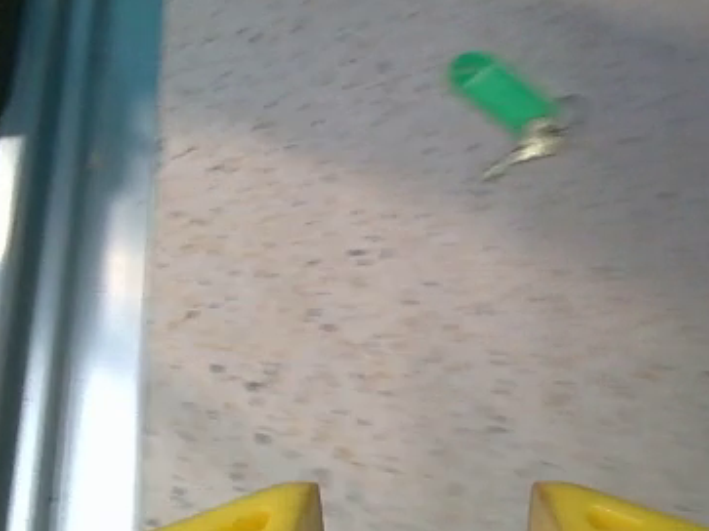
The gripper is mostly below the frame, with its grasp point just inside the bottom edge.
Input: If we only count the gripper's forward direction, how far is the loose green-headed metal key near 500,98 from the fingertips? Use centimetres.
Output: 22.9
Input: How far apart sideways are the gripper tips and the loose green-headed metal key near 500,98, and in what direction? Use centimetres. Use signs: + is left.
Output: -3.2
